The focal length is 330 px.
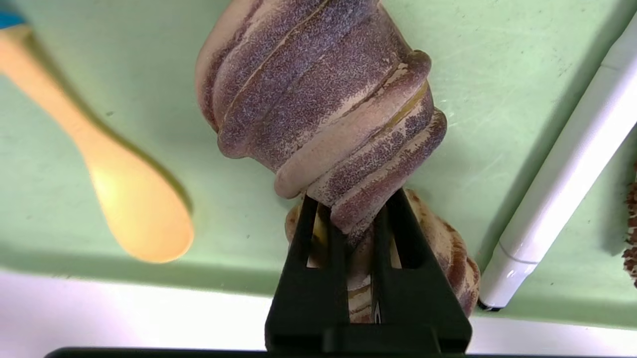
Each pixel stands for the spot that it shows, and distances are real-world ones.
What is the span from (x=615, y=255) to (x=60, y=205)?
0.278 metres

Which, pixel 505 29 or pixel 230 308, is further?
pixel 230 308

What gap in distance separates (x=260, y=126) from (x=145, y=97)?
2.62 inches

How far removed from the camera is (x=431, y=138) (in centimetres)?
9.4

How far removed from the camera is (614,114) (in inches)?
4.38

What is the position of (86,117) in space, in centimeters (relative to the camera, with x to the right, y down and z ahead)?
(-9.8, -2.7, 13.4)

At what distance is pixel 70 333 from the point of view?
20.6 centimetres

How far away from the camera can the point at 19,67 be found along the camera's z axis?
0.123 m

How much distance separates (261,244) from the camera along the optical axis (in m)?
0.165

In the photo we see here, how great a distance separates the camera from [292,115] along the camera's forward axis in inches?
3.65

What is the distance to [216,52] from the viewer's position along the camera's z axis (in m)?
0.095

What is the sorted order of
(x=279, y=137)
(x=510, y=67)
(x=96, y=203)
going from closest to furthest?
(x=279, y=137) < (x=510, y=67) < (x=96, y=203)

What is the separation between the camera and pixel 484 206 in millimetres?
149

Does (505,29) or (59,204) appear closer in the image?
(505,29)

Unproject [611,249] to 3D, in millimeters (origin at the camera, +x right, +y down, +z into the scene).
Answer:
(143, 33, 159)

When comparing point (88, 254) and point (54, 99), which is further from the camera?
point (88, 254)

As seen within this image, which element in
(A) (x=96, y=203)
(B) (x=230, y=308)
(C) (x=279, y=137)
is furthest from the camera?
(B) (x=230, y=308)

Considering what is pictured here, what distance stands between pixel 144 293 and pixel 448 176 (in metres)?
0.178

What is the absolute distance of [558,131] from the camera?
0.130 meters

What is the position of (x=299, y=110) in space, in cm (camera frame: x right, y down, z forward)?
(-0.6, -2.1, 9.2)

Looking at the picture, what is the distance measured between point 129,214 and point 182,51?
83mm

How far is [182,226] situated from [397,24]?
131 millimetres

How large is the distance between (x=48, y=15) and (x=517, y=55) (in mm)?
171
